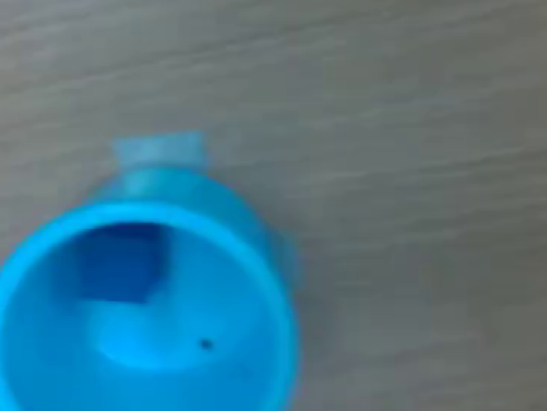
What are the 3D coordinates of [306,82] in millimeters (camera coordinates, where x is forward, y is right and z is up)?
(330, 12, 45)

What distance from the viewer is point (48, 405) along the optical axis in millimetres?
310

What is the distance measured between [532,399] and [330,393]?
7.8cm

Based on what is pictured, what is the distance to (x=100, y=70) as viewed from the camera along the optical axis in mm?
329

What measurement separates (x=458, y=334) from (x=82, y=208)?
164 mm

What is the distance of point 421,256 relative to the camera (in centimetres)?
35.3

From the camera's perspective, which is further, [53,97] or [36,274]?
[53,97]

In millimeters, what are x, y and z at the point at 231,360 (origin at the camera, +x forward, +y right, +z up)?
(349, -16, -58)

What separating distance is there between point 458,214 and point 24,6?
0.175 m

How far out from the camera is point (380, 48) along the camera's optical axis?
327 mm

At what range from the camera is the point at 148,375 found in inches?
14.14

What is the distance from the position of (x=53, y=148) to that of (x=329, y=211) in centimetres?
10.6

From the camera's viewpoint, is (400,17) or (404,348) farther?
(404,348)

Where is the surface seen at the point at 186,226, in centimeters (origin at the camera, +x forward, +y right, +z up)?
(27.2, -2.6, -0.6)

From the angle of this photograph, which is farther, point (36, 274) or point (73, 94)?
point (73, 94)

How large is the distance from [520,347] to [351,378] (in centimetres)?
6.6

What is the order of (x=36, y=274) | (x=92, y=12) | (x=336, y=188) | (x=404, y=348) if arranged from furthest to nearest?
1. (x=404, y=348)
2. (x=336, y=188)
3. (x=92, y=12)
4. (x=36, y=274)

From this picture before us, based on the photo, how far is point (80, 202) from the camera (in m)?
0.346

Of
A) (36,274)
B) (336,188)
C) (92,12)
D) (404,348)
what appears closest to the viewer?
(36,274)

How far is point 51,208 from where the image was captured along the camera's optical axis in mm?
346

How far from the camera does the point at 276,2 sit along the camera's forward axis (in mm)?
321

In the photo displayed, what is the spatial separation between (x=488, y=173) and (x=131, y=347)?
0.150 metres

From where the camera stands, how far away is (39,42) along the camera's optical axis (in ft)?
1.067
